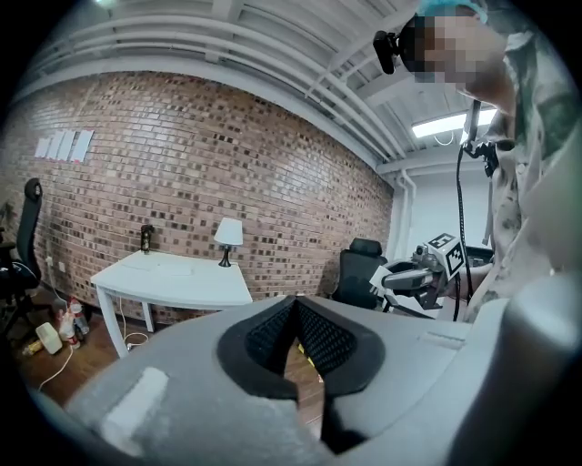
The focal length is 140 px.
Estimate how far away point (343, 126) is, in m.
1.64
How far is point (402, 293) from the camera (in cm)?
23.1
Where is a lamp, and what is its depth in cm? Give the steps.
Location: (229, 233)
Opposite edges: (217, 242), (242, 242)
Span in the image = 242 - 217 = 25 px
Physical span ≈ 17.2 cm
Distance from the camera = focal length × physical span / span in the image = 140 × 17.2 / 25 = 96.3 cm
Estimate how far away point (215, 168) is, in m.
0.95
